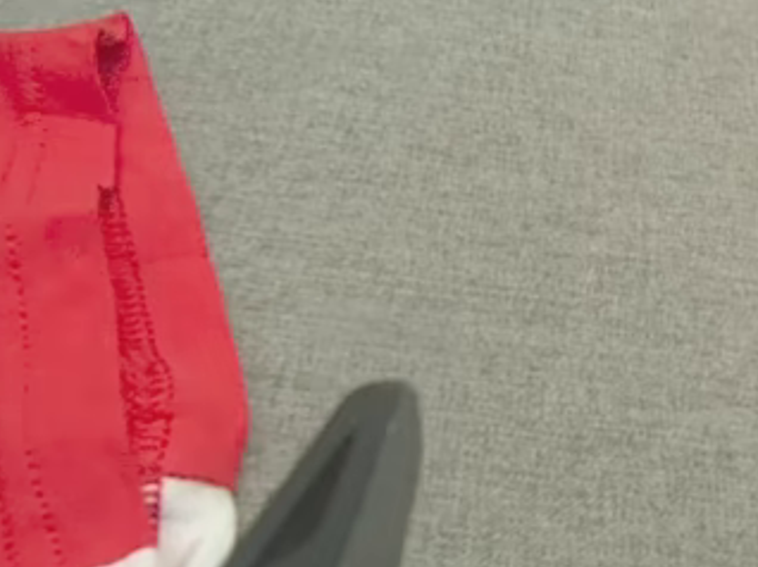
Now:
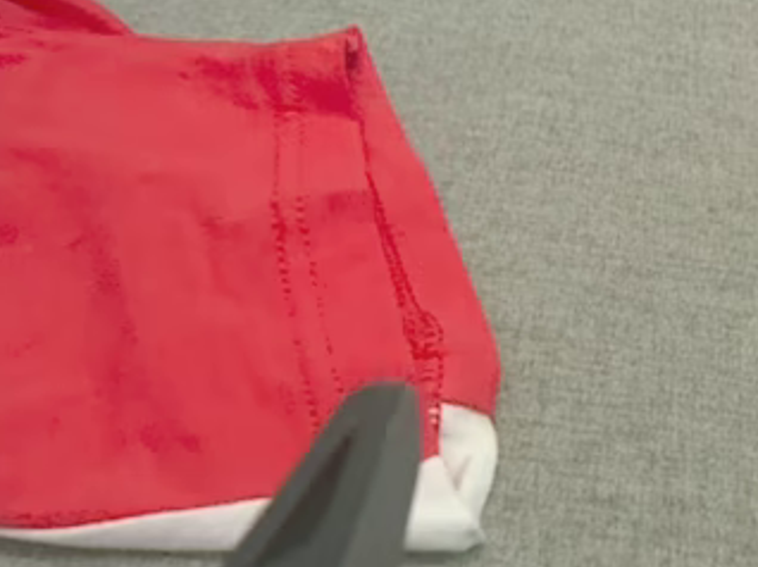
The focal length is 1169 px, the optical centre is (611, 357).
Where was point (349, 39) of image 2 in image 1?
[110, 28]
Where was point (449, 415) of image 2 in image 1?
[172, 492]
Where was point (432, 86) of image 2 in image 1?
[215, 83]
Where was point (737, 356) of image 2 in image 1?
[540, 403]
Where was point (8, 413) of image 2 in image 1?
out of view
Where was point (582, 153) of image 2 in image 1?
[382, 161]
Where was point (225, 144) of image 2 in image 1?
out of view
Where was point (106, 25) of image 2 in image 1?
out of view
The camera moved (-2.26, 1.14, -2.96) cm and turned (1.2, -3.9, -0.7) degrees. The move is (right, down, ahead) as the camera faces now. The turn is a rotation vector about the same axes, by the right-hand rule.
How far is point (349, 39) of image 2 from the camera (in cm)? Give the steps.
In image 1: (110, 28)
Lens distortion: small
Corrected for the turn = (110, 28) rotated by (-1.2, 3.9, 0.7) degrees = (208, 57)
Shift in x = 208 - 349 = -141 px
Pixels from centre = 208 - 611 = -403 px
Depth = (focal length · move right - pixels from centre · move ahead) / shift = (1169 · (-2.26) - (-403) · (-2.96)) / (-141) = (-2641.94 - 1192.88) / (-141) = -3834.82 / (-141) = 27.2 cm
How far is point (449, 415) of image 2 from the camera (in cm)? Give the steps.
In image 1: (172, 492)
Lens distortion: small
Corrected for the turn = (172, 492) rotated by (-1.2, 3.9, 0.7) degrees = (258, 509)
Shift in x = 258 - 449 = -191 px
Pixels from centre = 258 - 611 = -353 px
Depth = (focal length · move right - pixels from centre · move ahead) / shift = (1169 · (-2.26) - (-353) · (-2.96)) / (-191) = (-2641.94 - 1044.88) / (-191) = -3686.82 / (-191) = 19.3 cm
